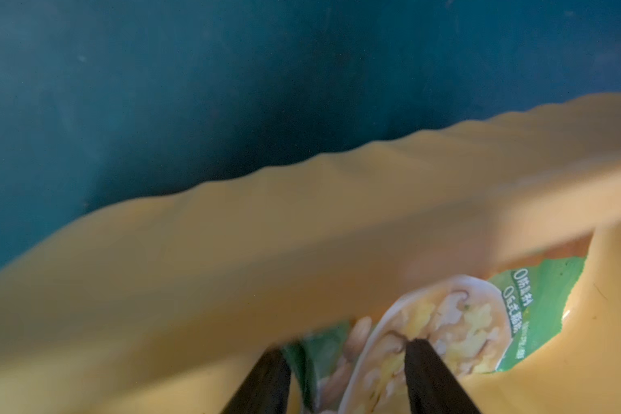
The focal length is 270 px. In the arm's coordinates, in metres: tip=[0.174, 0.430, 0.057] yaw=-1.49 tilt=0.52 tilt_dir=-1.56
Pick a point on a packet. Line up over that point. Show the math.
Packet: at (489, 321)
Going straight down, the gripper lands at: (343, 361)
Error right in the picture ~ 0.072 m
Error up in the picture ~ -0.013 m, after correcting for the viewing angle (in raw pixels, the point is above the landing spot)
Picture right, in the arm's axes = (cos(yaw), sin(yaw)) = (cos(-1.49), sin(-1.49)) = (0.081, -0.997)
Picture up, in the arm's axes = (-sin(yaw), cos(yaw)) = (0.997, 0.081)
Move = error right * picture right + error up * picture up = 0.072 * (0.081, -0.997) + (-0.013) * (0.997, 0.081) = (-0.007, -0.073) m
Target = tip + move = (0.174, 0.430) + (-0.007, -0.073) = (0.167, 0.357) m
Length of the move = sqrt((-0.007)**2 + (-0.073)**2) = 0.073 m
Lined up to begin with (within 0.02 m)? 0.073 >= 0.02, so no
